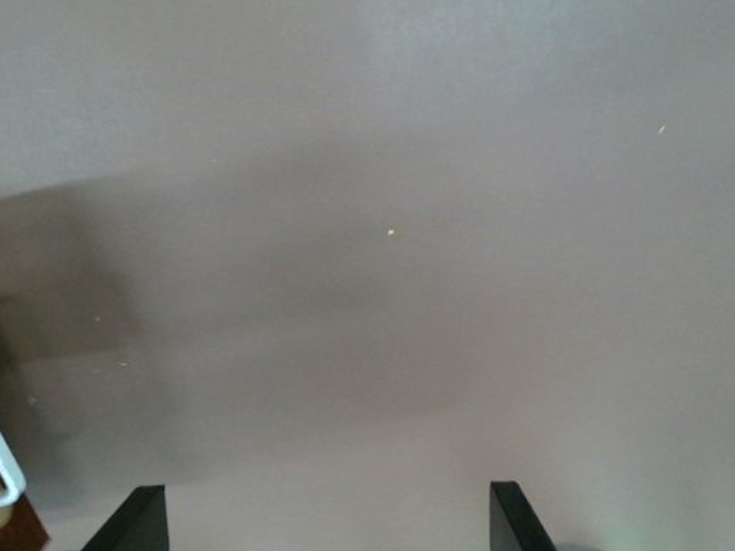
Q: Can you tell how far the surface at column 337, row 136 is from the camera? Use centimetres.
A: I'd estimate 48.5 centimetres.
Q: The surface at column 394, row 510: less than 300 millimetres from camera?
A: no
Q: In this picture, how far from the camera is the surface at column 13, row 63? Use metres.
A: About 0.479 metres.
